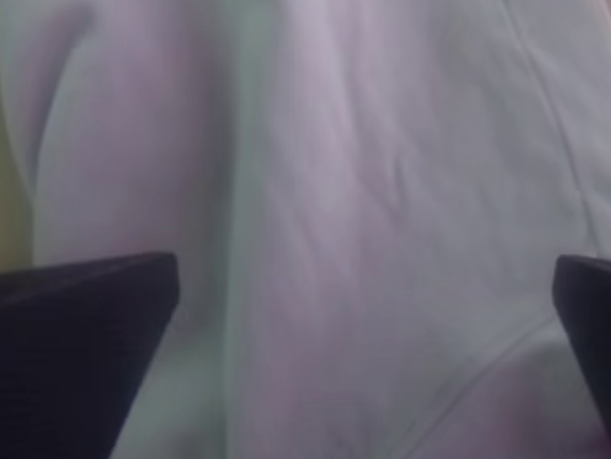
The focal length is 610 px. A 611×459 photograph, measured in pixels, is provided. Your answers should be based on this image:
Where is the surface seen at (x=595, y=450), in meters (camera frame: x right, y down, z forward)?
(0.075, 0.063, 0.145)

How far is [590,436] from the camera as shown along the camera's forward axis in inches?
5.69

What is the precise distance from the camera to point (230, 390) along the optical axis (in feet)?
0.477

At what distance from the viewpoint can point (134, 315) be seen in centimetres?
9.4

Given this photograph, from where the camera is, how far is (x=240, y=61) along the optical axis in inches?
5.73

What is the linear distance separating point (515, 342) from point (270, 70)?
90mm

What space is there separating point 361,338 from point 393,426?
24 mm

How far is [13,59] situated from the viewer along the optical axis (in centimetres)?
14.9

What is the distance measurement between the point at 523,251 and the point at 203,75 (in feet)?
0.299

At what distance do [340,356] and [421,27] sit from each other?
0.088 metres

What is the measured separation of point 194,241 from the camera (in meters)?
0.152

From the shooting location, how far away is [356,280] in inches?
5.80

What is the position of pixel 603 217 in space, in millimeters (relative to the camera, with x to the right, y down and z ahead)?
(75, -1, 143)

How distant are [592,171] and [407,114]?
0.051 m

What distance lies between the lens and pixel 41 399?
7.0cm

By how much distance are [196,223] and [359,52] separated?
0.060 meters

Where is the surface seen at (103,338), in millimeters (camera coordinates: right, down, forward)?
(-29, 17, 85)

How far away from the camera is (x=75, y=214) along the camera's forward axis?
0.482ft
